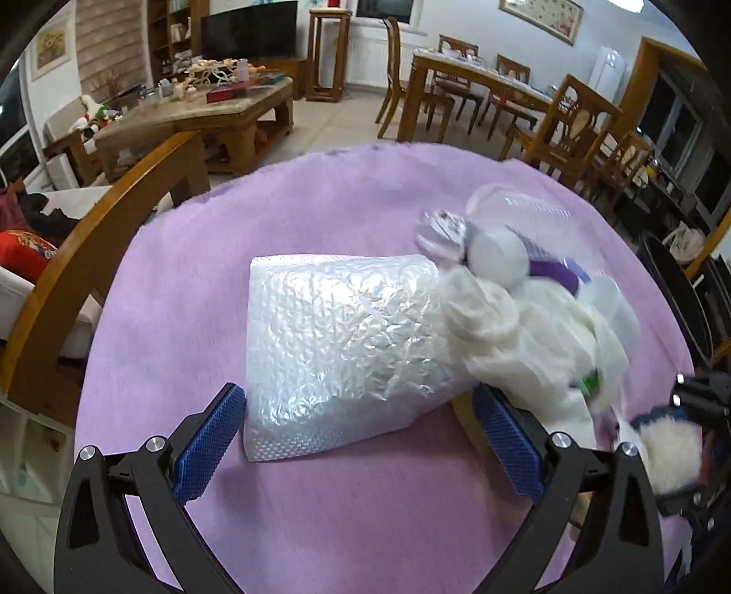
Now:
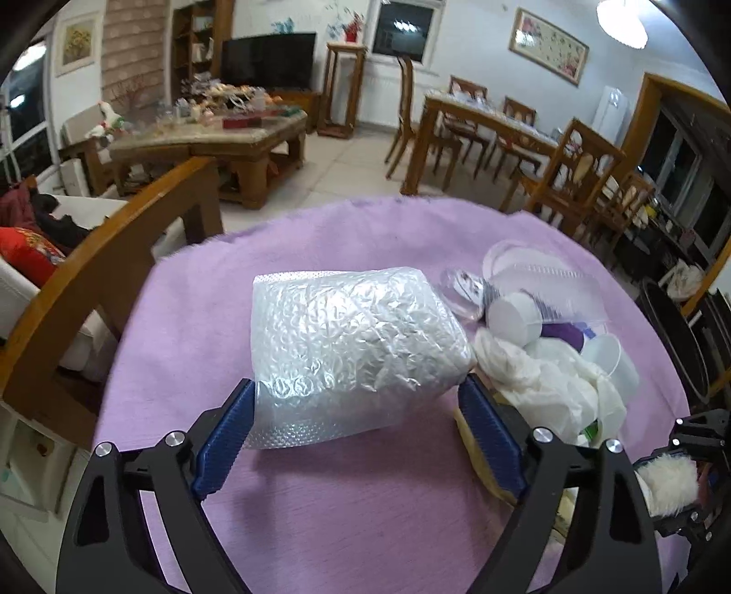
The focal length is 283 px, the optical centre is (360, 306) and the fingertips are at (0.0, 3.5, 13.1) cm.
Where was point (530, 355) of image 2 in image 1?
[516, 297]
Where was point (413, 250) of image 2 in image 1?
[389, 193]
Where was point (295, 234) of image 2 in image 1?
[267, 186]
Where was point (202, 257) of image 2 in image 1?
[176, 219]
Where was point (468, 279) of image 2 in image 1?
[447, 218]
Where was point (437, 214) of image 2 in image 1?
[417, 159]
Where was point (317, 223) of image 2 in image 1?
[290, 174]
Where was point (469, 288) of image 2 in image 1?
[448, 227]
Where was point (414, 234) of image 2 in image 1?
[390, 178]
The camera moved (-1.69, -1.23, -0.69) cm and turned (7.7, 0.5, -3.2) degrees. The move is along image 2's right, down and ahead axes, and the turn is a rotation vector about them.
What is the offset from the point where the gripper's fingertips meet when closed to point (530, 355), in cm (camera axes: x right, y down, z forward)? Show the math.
In image 1: (516, 297)
Lens distortion: too large to triangulate
Estimated depth ~ 13.2 cm
Right of the camera ~ 9.2 cm
Down from the camera ~ 2.6 cm
Offset = (right, down, depth) - fingertips = (9.2, 2.6, 13.2) - (0.0, 3.5, 13.1) = (9.2, -0.9, 0.1) cm
If I closed now, would that point be between the fingertips? no
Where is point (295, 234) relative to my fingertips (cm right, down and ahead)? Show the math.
In image 1: (267, 186)
Lens distortion: too large to triangulate
Estimated depth ~ 20.7 cm
Right of the camera ~ -4.9 cm
Down from the camera ~ -5.5 cm
Offset = (right, down, depth) - fingertips = (-4.9, -5.5, 20.7) - (0.0, 3.5, 13.1) = (-4.9, -9.0, 7.6) cm
If I closed now, would that point be between the fingertips? no
